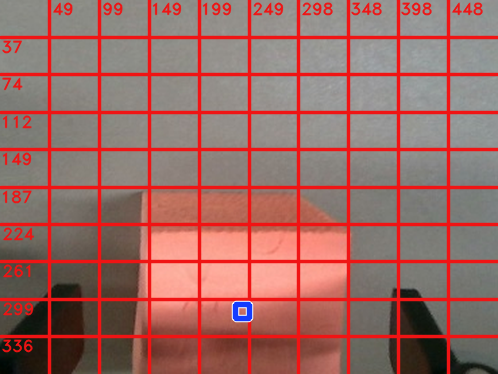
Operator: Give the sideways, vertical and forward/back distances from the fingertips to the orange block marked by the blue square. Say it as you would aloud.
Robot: zero centimetres to the right / one centimetre up / two centimetres back
